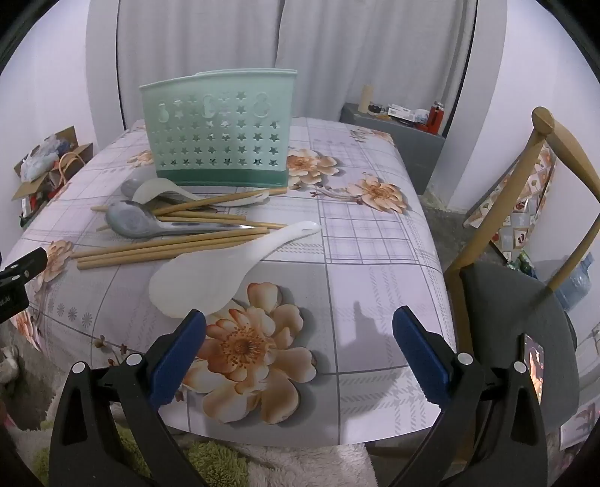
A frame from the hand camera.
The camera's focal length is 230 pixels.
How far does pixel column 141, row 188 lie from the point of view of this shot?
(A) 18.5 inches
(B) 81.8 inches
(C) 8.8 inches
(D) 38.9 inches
(C)

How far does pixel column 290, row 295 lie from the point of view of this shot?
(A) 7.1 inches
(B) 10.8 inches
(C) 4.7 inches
(A)

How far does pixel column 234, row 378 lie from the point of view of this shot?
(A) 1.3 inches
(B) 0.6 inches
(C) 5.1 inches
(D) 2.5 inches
(C)

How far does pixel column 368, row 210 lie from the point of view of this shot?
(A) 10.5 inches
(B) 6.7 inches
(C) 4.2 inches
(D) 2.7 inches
(A)

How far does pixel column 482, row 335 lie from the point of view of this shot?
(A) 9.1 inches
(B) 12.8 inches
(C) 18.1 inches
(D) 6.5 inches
(A)

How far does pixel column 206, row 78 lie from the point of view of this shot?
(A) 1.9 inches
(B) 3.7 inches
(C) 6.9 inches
(C)

